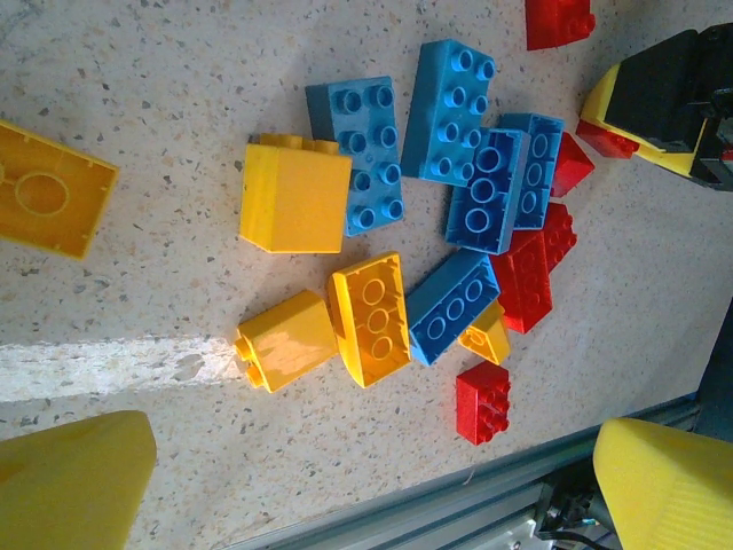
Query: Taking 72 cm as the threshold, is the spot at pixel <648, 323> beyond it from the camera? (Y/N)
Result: N.
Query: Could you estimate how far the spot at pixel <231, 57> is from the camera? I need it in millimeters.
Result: Estimated at 167 mm.
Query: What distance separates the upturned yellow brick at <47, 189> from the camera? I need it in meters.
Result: Depth: 0.130 m.
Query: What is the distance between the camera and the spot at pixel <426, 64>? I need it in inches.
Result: I'd estimate 8.3 in.
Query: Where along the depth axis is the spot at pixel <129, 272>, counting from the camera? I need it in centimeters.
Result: Approximately 16.8 cm.
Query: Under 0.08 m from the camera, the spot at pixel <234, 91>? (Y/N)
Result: N.
